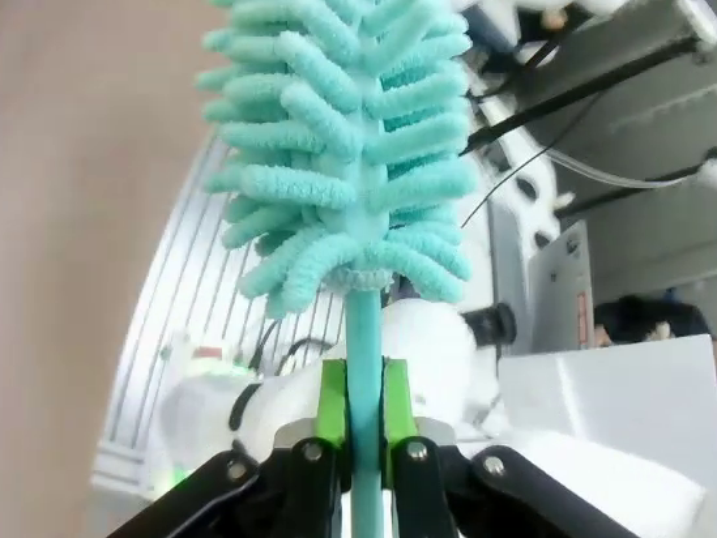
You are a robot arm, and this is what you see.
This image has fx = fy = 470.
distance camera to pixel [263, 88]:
0.101 m.
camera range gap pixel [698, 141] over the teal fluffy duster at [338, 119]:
2.222 m.
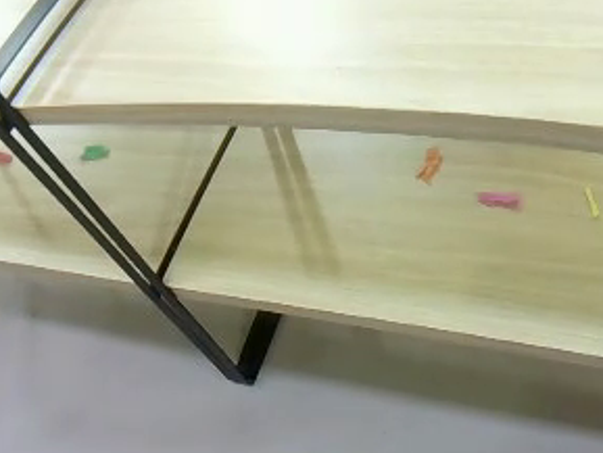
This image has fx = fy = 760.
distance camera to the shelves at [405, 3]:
0.330 m.
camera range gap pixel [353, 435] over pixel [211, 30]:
0.215 m.
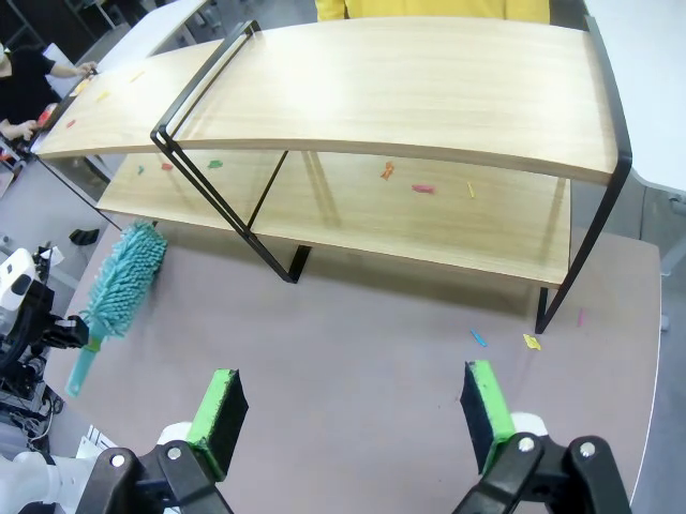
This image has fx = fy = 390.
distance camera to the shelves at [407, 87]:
0.301 m.
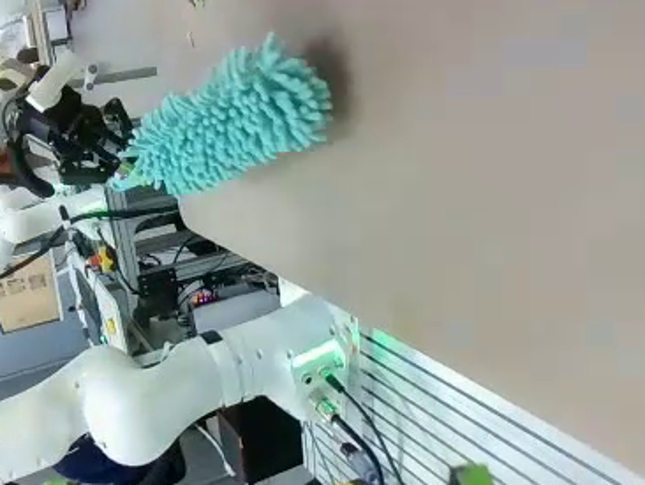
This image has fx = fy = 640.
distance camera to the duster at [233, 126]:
0.582 m.
